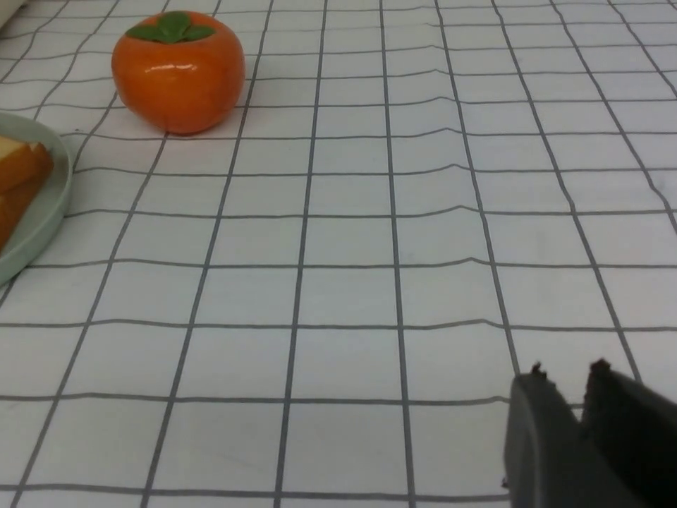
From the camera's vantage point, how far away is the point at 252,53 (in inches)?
19.75

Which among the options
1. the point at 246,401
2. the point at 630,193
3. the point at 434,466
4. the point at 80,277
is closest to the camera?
the point at 434,466

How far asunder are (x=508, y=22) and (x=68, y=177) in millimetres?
361

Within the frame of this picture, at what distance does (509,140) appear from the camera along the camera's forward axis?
39.8 cm

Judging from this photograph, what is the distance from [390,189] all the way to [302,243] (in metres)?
0.07

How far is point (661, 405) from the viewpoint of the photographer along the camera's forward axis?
0.313 feet

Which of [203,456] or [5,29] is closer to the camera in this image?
[203,456]

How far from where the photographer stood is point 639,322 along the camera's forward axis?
0.941 feet

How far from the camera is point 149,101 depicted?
1.260 ft

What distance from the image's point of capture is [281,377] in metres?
0.27

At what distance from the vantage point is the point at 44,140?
0.39m

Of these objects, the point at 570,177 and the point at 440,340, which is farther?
the point at 570,177

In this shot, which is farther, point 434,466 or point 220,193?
point 220,193

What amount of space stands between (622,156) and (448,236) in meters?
0.13

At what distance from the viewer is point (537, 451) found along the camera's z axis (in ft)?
0.29

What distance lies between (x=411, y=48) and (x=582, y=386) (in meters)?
0.32

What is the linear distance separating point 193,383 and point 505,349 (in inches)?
5.29

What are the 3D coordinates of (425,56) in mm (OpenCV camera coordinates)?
(65, -148, 486)

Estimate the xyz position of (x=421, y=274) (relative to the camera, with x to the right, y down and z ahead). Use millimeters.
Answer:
(40, 10, 313)

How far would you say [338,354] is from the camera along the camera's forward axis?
27.8 centimetres

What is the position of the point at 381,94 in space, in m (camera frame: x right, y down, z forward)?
(0.030, -0.110, 0.447)

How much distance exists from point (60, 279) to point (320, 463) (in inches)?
6.61

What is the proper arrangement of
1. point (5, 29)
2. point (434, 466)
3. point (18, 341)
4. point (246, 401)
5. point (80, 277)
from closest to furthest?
point (434, 466) → point (246, 401) → point (18, 341) → point (80, 277) → point (5, 29)
